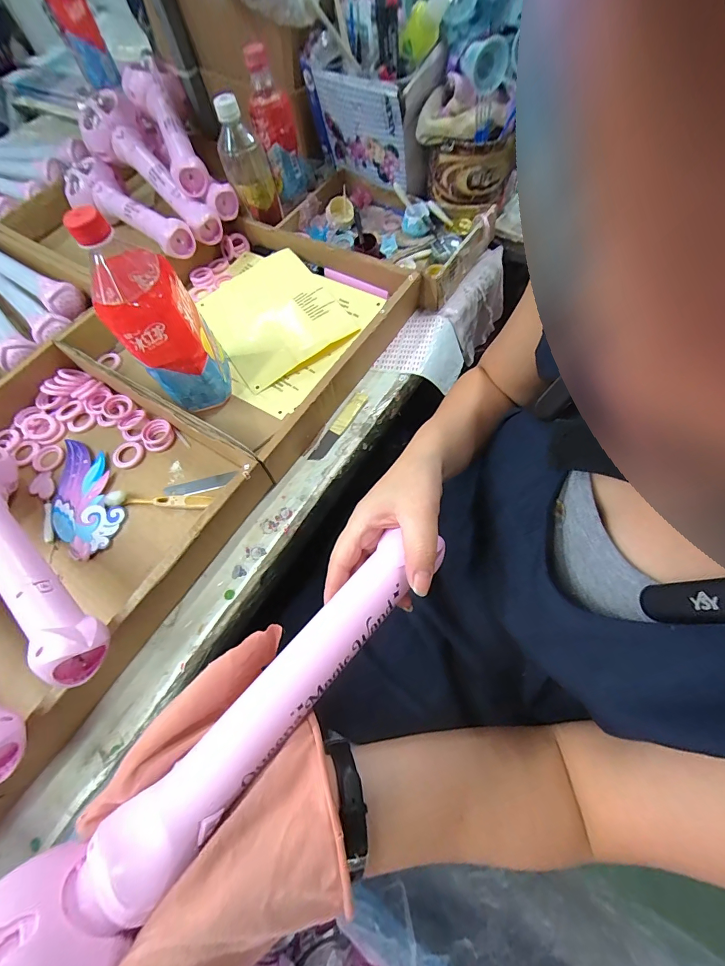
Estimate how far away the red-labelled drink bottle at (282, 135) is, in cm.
57.5
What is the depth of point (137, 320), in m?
0.362
